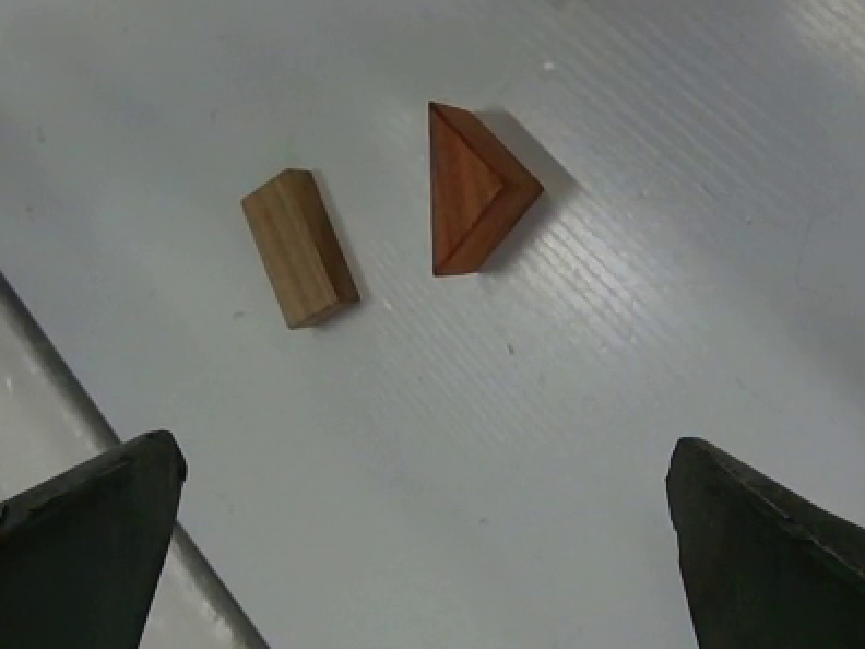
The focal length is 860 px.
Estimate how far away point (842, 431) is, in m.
0.261
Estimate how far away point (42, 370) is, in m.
0.466
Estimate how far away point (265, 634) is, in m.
0.404
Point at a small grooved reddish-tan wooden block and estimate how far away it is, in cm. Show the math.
Location: (291, 226)
Opposite edges: (273, 179), (326, 318)
Size in pixels = √((326 − 273)² + (318 − 179)²) = 149 px
Actual size ≈ 6.1 cm
Depth = focal length × actual size / size in pixels = 860 × 6.1 / 149 = 35.2 cm
